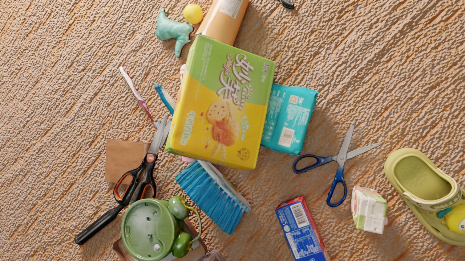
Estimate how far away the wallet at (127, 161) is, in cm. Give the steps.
Opposite edges: (105, 150), (148, 150)
Actual size across the line of sight ≈ 9.5 cm
Apparent size = 148 - 105 = 43 px
Focal length ≈ 330 px
Distance from the camera = focal length * actual size / apparent size = 330 * 9.5 / 43 = 72.9 cm
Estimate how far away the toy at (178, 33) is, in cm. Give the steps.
Opposite edges: (156, 20), (190, 40)
Actual size across the line of sight ≈ 8.4 cm
Apparent size = sqrt((190 - 156)^2 + (40 - 20)^2) = 39 px
Distance from the camera = focal length * actual size / apparent size = 330 * 8.4 / 39 = 71.1 cm
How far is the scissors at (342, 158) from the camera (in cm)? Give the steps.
Opposite edges: (382, 143), (326, 200)
Actual size across the line of sight ≈ 15.0 cm
Apparent size = sqrt((382 - 326)^2 + (200 - 143)^2) = 80 px
Distance from the camera = focal length * actual size / apparent size = 330 * 15.0 / 80 = 61.9 cm
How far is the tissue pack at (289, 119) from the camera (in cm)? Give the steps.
Opposite edges: (297, 86), (284, 153)
Actual size across the line of sight ≈ 13.0 cm
Apparent size = sqrt((297 - 284)^2 + (153 - 86)^2) = 68 px
Distance from the camera = focal length * actual size / apparent size = 330 * 13.0 / 68 = 63.1 cm
